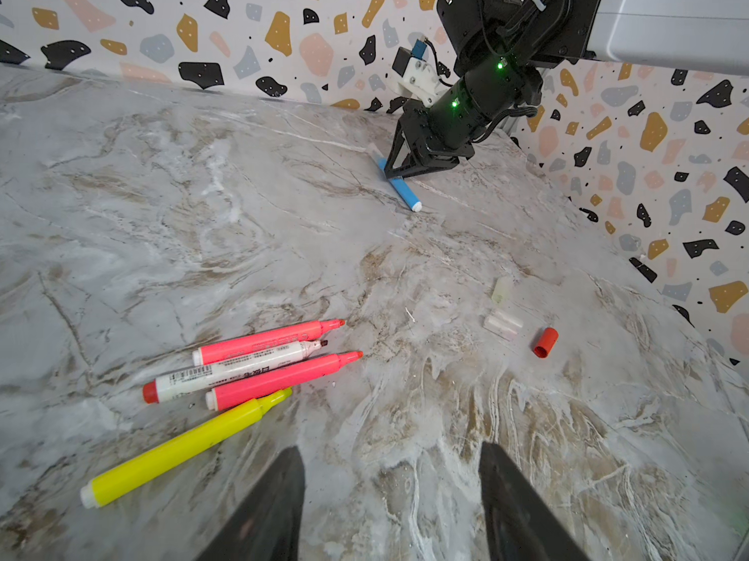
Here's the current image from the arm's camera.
Q1. Looking at the image, is the red cap seen at (543,347) situated on the gripper's left or right?
A1. To line up with the red cap seen at (543,347), the gripper must shift right.

Q2. In which lateral direction, left or right, does the yellow highlighter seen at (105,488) sit relative to the gripper?
A2. The side of the gripper that the yellow highlighter is on is the left.

Q3. in my own camera frame should I move up or down so I'm pointing straight at the yellow highlighter
A3. To be aimed dead at the yellow highlighter, I should move in my camera view down.

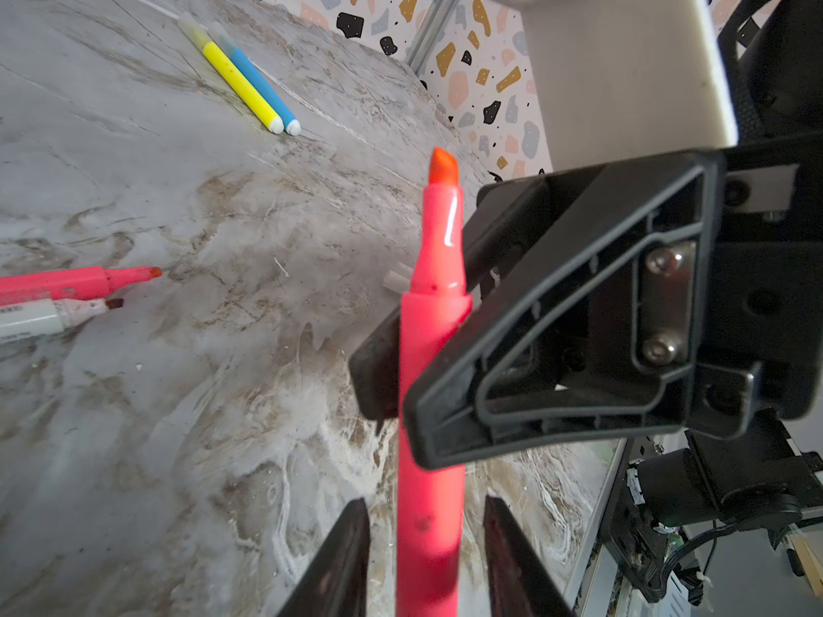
Q4. Looking at the image, is the white pen situated on the gripper's left or right?
A4. To line up with the white pen, the gripper must shift left.

Q5. in my own camera frame should I move up or down so I'm pointing straight at the white pen
A5. To be aimed dead at the white pen, I should move in my camera view up.

